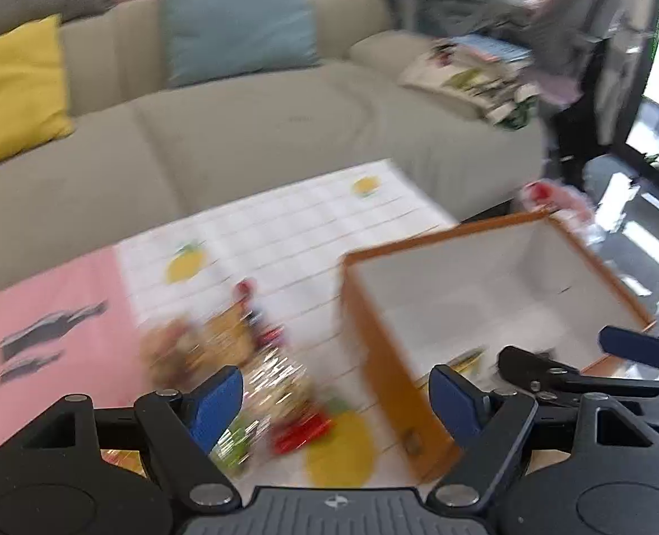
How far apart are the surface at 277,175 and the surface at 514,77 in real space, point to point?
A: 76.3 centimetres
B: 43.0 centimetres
A

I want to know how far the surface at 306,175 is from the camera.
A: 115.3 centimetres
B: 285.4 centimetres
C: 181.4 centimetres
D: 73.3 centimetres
D

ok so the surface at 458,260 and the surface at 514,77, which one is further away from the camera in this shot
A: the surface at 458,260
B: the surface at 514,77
B

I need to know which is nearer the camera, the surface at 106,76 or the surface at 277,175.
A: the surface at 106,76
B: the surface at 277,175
B

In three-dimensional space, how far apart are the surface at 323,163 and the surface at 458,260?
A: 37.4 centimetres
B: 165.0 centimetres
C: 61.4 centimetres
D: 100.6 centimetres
A

